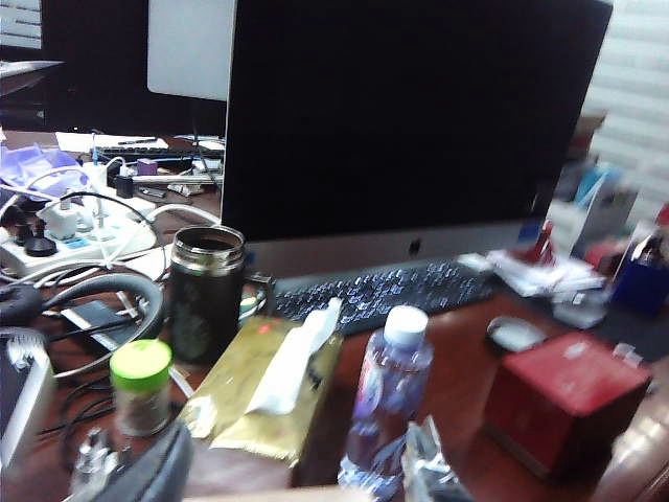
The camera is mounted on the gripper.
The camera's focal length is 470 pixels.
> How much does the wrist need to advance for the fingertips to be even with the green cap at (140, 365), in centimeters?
Roughly 25.1 centimeters
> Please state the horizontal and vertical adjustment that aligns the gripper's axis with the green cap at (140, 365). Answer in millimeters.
Left by 179 millimeters / down by 237 millimeters
